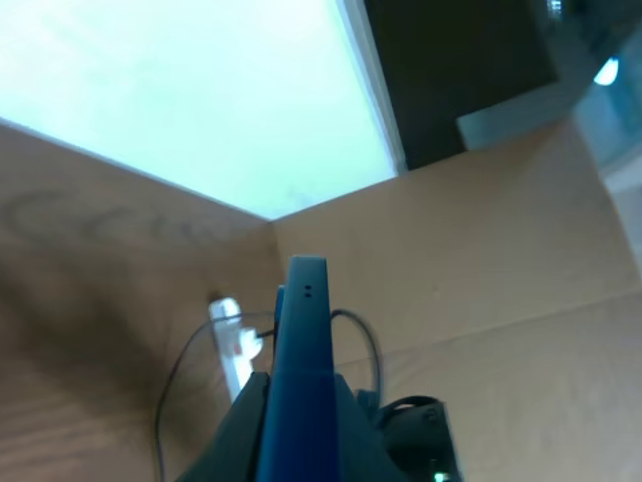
Query: Figure out whether the point at [104, 427] or the point at [551, 380] is nearer the camera.
Result: the point at [104, 427]
Query: Which one is closer to the lens, the point at [285, 194] or the point at [103, 283], in this image?
Result: the point at [103, 283]
Query: How much further from the lens than the point at [131, 252] is the point at [234, 300]?
Result: about 0.261 m
Query: What is the depth value of the point at [332, 43]?
Result: about 0.482 m
Query: How far from the point at [332, 43] is the point at [104, 427]?
Result: about 0.484 m
